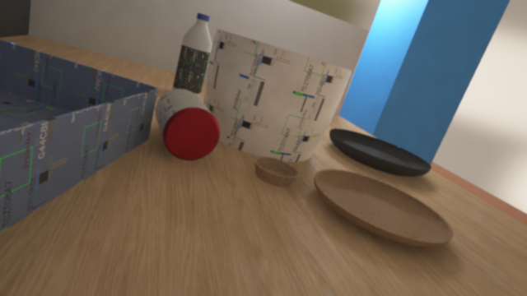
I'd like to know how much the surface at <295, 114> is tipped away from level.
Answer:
85 deg.
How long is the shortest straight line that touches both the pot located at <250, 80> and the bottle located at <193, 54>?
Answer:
0.124m.
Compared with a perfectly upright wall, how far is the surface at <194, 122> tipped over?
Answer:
0 deg.
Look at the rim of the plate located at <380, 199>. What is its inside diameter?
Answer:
0.180m.
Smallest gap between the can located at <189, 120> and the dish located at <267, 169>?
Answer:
0.057m.
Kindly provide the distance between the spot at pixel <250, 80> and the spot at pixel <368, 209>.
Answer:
0.253m.
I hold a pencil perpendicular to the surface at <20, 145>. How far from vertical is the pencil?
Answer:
90 deg.
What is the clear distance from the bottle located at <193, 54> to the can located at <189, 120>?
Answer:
0.285m.
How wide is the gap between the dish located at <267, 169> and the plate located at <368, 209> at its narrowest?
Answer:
0.021m.
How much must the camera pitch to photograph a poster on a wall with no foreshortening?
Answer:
17 deg.
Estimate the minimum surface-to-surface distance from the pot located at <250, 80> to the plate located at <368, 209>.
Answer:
0.064m.
